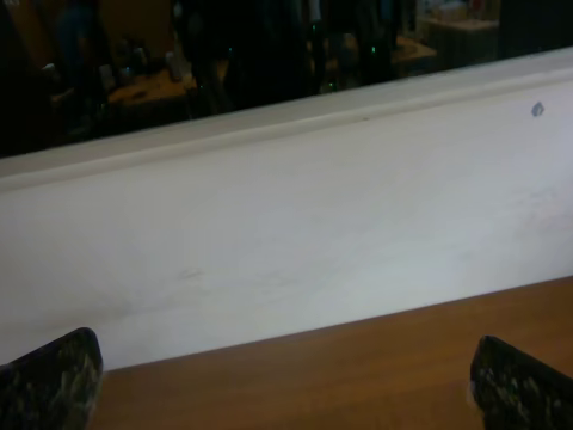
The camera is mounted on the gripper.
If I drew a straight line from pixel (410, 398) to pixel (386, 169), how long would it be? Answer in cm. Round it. about 33 cm
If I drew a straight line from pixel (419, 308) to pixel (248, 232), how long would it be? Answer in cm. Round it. about 35 cm
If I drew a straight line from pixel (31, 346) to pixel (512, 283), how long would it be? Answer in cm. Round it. about 83 cm
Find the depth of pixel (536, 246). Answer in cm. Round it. about 65 cm
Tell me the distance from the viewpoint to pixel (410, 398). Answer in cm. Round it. about 55 cm
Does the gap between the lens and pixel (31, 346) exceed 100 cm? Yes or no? no
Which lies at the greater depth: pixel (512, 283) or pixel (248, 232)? pixel (512, 283)
